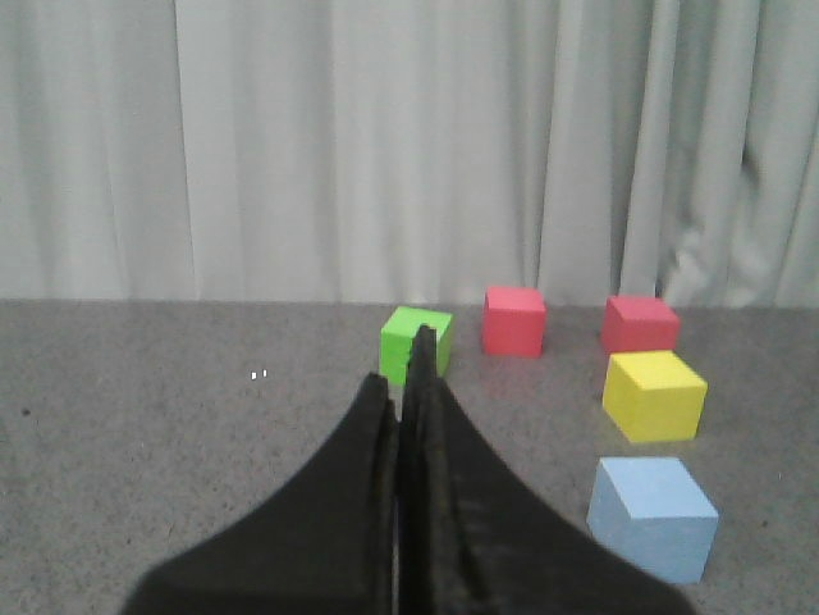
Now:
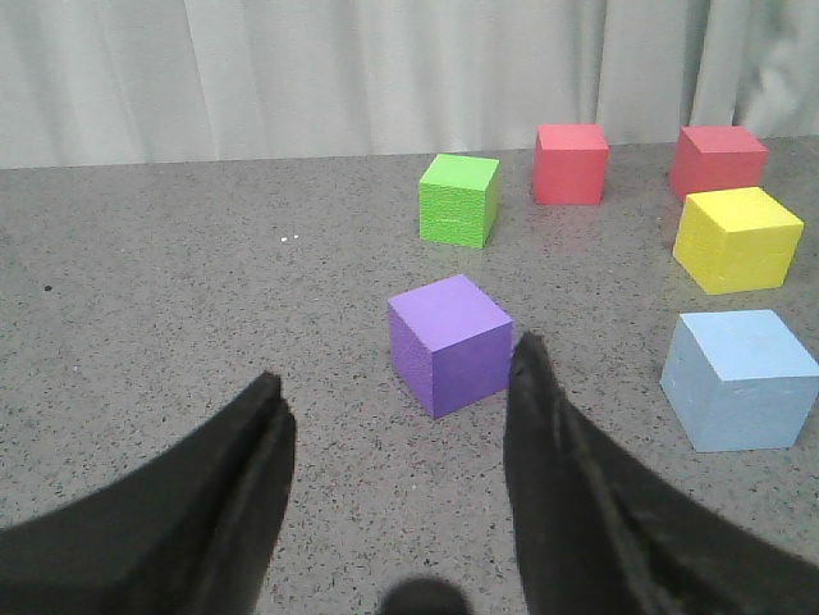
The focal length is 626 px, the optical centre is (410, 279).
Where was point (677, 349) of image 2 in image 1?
[598, 489]
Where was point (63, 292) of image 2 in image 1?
[41, 417]
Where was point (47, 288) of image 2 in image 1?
[26, 413]
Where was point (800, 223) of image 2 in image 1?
[704, 385]
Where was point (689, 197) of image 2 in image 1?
[612, 357]
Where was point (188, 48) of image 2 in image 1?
[185, 203]
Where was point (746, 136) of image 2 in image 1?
[662, 308]
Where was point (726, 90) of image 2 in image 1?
[647, 266]
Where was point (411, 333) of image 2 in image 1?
hidden
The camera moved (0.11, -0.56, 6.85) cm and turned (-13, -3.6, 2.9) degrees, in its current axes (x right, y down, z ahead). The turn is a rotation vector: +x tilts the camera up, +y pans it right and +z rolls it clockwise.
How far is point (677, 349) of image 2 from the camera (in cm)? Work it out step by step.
Match in image 1: (598, 489)
Lens distortion: small
Without the rotation = (598, 489) rotated by (13, 3.6, -2.9) degrees = (639, 332)
Parallax in x = 639 − 677 = -38 px
Pixels from centre = 639 − 410 = 229 px
Depth = (focal length × move right − pixels from centre × move ahead) ÷ parallax = (626 × 0.11 − 229 × 6.85) ÷ (-38) = (68.86 − 1568.65) ÷ (-38) = -1499.79 ÷ (-38) = 39.5 cm
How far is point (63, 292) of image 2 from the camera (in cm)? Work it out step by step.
Match in image 1: (41, 417)
Lens distortion: small
Without the rotation = (41, 417) rotated by (13, 3.6, -2.9) degrees = (104, 287)
Parallax in x = 104 − 63 = 41 px
Pixels from centre = 104 − 410 = -306 px
Depth = (focal length × move right − pixels from centre × move ahead) ÷ parallax = (626 × 0.11 − (-306) × 6.85) ÷ 41 = (68.86 − (-2096.1)) ÷ 41 = 2164.96 ÷ 41 = 52.8 cm
